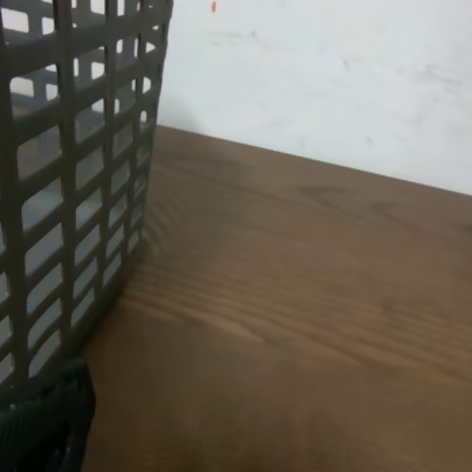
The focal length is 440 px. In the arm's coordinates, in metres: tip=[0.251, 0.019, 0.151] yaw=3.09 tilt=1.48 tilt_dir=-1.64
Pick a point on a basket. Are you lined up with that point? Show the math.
Basket: pixel (14, 69)
Spot straight below the gripper: below the picture
Offset right in the picture ≈ -0.093 m
Offset up in the picture ≈ 0.072 m
Picture right, in the arm's axes = (cos(yaw), sin(yaw)) = (cos(3.09), sin(3.09)) = (-0.999, 0.052)
Picture up, in the arm's axes = (-sin(yaw), cos(yaw)) = (-0.052, -0.999)
Move = offset right × picture right + offset up × picture up = -0.093 × (-0.999, 0.052) + 0.072 × (-0.052, -0.999) = (0.089, -0.077) m
Goal = tip + move = (0.251, 0.019) + (0.089, -0.077) = (0.340, -0.058) m
Distance to move = √(0.089² + (-0.077)²) = 0.118 m
Lined up (within 0.02 m)? 0.118 ≥ 0.02, so no
